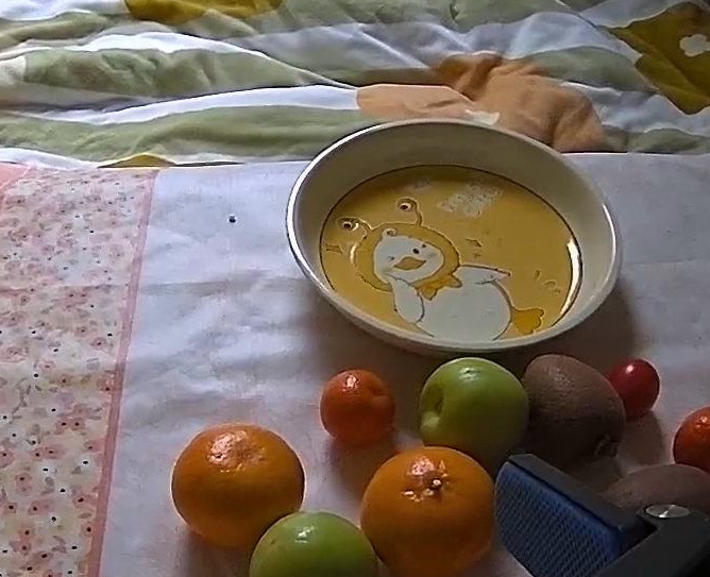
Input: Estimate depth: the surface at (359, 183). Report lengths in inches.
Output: 20.6 in
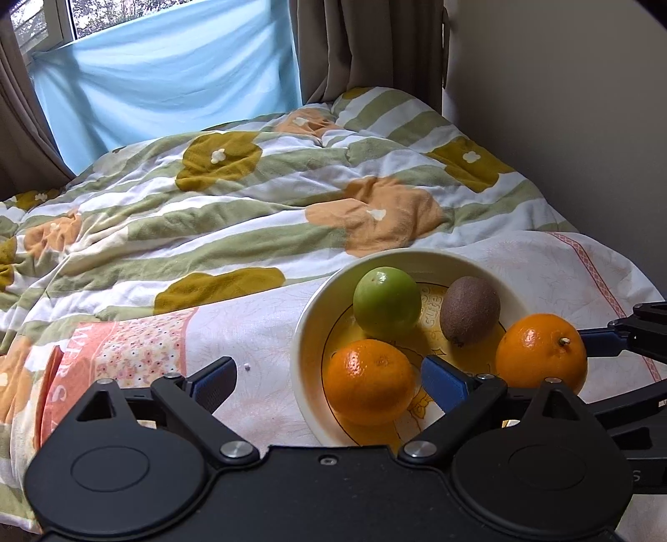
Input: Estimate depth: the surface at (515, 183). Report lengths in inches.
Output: 24.5 in
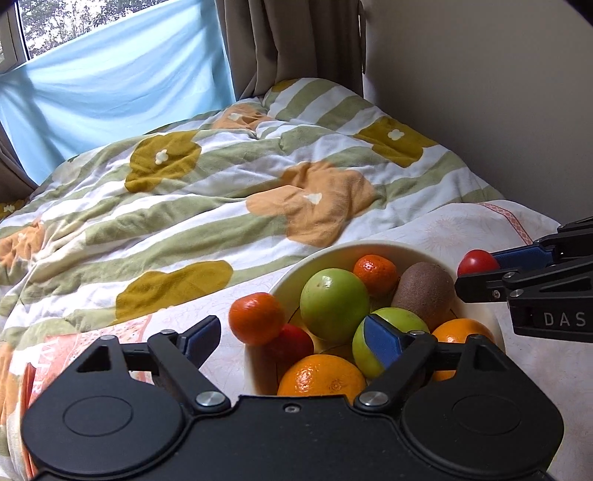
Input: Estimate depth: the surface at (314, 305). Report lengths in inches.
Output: 7.4 in
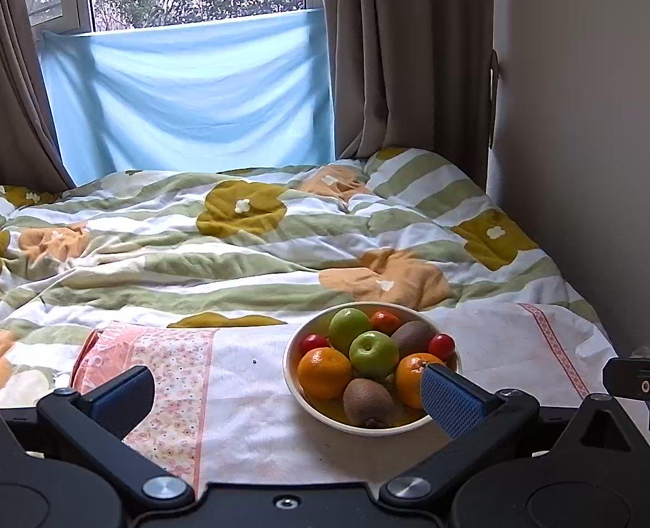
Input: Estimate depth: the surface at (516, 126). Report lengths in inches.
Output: 51.4 in
